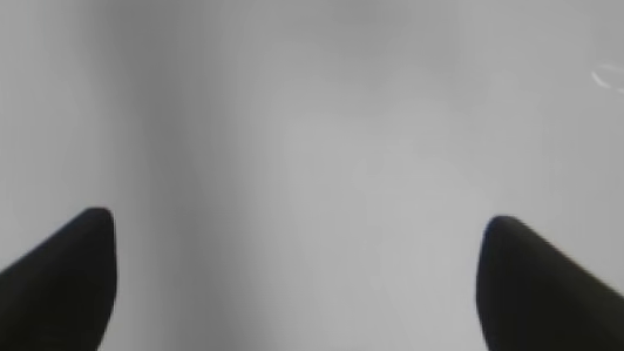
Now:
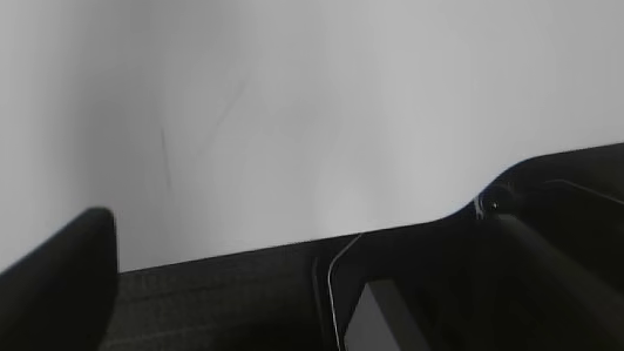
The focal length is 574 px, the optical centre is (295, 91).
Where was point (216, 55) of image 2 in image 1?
out of view
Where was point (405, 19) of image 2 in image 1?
out of view
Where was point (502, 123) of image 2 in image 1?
out of view
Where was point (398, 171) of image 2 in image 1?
out of view
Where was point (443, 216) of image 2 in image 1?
out of view
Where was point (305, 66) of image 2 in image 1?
out of view
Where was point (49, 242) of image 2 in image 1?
on the gripper
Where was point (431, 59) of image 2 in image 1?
out of view
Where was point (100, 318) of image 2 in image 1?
on the gripper
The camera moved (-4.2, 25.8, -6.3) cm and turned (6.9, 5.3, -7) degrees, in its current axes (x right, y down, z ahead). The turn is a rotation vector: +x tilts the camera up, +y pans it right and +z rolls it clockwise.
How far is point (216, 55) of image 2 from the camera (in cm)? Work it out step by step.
Same point in image 1: out of view, so can't triangulate
Depth by eye ≈ 32.5 cm
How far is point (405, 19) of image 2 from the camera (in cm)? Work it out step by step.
Same point in image 1: out of view, so can't triangulate
Depth by eye ≈ 31.7 cm
